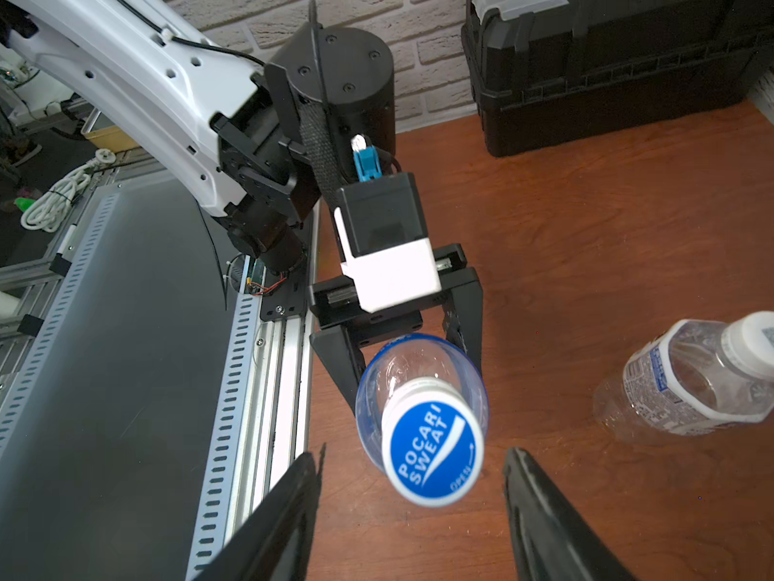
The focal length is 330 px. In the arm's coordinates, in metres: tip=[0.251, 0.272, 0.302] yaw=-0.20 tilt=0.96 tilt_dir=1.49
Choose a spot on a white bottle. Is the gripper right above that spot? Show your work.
White bottle: at (699, 382)
Going straight down, the gripper lands at: (416, 471)
Error right in the image ≈ 0.155 m
Error up in the image ≈ 0.046 m
Image right, in the arm's axes = (cos(yaw), sin(yaw)) = (cos(-0.20), sin(-0.20)) = (0.980, -0.199)
Image up, in the arm's axes = (-sin(yaw), cos(yaw)) = (0.199, 0.980)
Move = error right × image right + error up × image up = 0.155 × (0.980, -0.199) + 0.046 × (0.199, 0.980) = (0.161, 0.014) m
Goal = tip + move = (0.251, 0.272) + (0.161, 0.014) = (0.412, 0.286) m
Distance to move = √(0.161² + 0.014²) = 0.162 m
Lined up (within 0.02 m)? 0.162 ≥ 0.02, so no
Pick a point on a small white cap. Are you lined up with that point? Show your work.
Small white cap: at (767, 344)
Going straight down, the gripper lands at: (416, 471)
Error right in the image ≈ 0.168 m
Error up in the image ≈ 0.054 m
Image right, in the arm's axes = (cos(yaw), sin(yaw)) = (cos(-0.20), sin(-0.20)) = (0.980, -0.199)
Image up, in the arm's axes = (-sin(yaw), cos(yaw)) = (0.199, 0.980)
Move = error right × image right + error up × image up = 0.168 × (0.980, -0.199) + 0.054 × (0.199, 0.980) = (0.175, 0.019) m
Goal = tip + move = (0.251, 0.272) + (0.175, 0.019) = (0.426, 0.291) m
Distance to move = √(0.175² + 0.019²) = 0.176 m
Lined up (within 0.02 m)? 0.176 ≥ 0.02, so no
